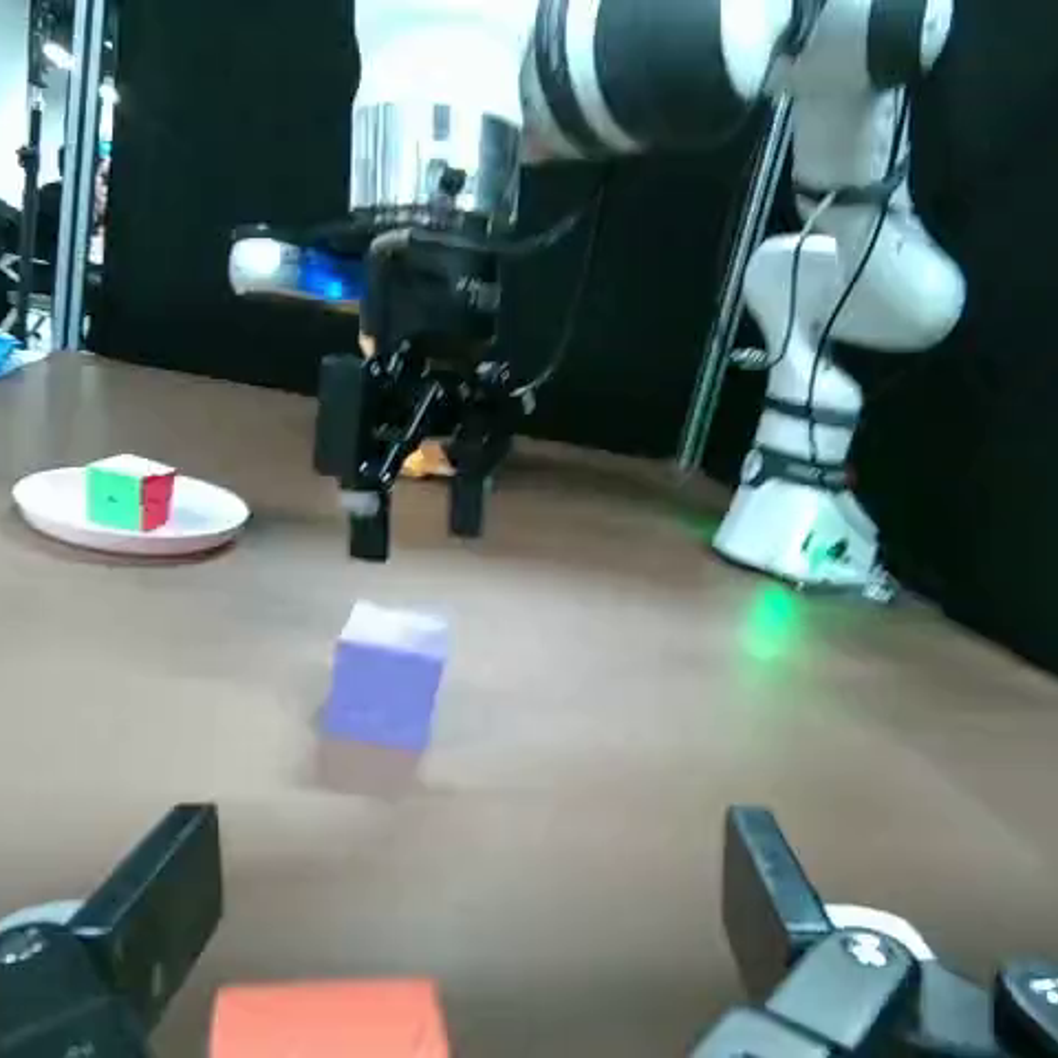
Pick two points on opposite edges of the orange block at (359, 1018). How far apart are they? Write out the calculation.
Physical size ≈ 6.4 cm
Edges: (210, 1018), (446, 1018)
Size in the image = 446 - 210 = 236 px
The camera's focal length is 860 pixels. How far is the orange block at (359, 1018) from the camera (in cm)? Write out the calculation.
Distance = focal length × physical size / size in the image = 860 × 6.4 / 236 = 23.3 cm
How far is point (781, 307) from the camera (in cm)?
100.8
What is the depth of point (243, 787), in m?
0.420
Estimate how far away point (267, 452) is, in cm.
107.4
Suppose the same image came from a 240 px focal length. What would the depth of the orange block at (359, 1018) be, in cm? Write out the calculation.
Distance = focal length × physical size / size in the image = 240 × 6.4 / 236 = 6.5 cm
